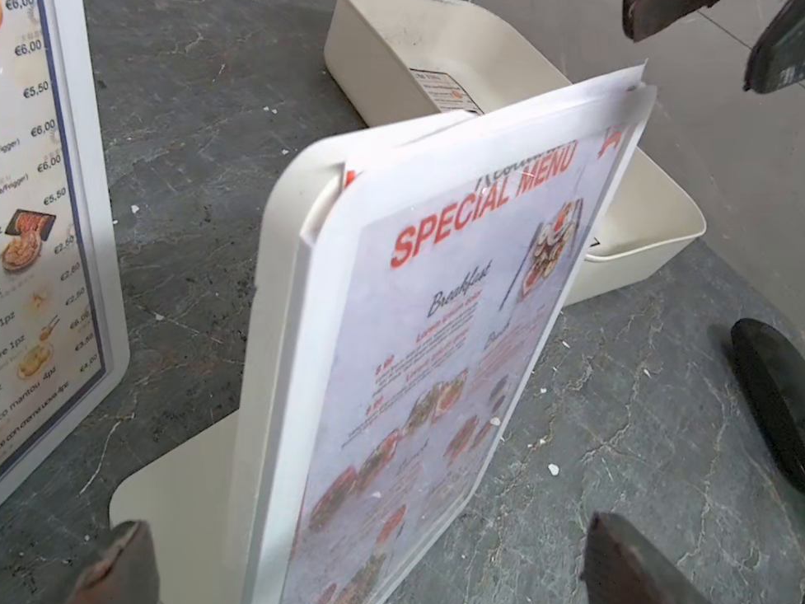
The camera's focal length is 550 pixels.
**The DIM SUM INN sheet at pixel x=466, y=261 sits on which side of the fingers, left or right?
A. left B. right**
B

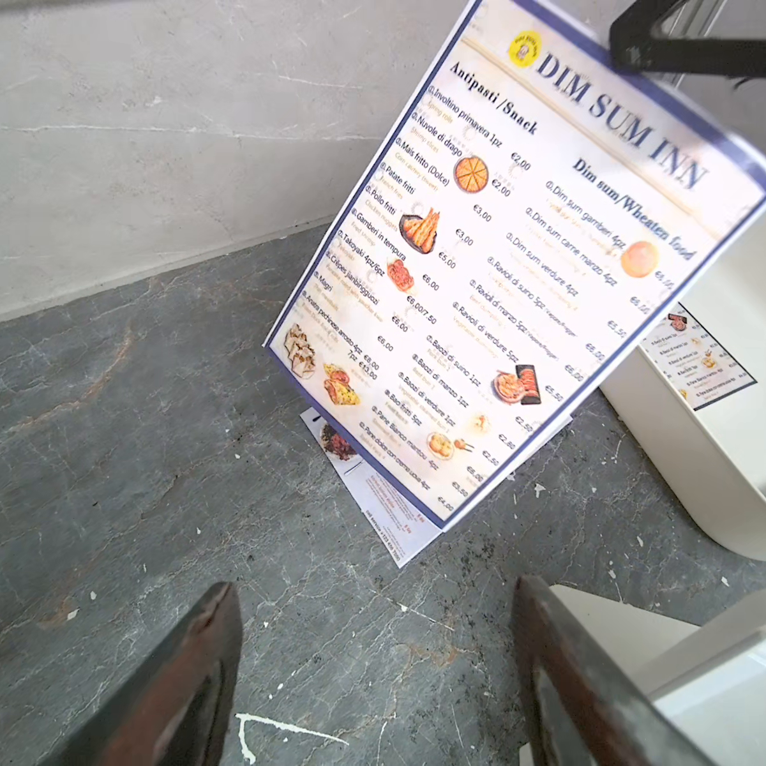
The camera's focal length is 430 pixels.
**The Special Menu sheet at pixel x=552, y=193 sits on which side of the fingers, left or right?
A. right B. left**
A

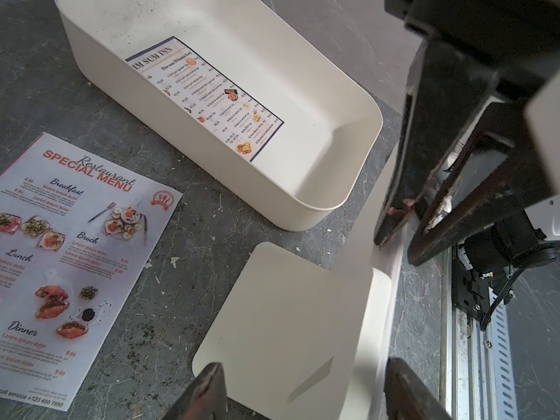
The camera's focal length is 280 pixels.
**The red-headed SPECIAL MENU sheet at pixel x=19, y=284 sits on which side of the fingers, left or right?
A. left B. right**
A

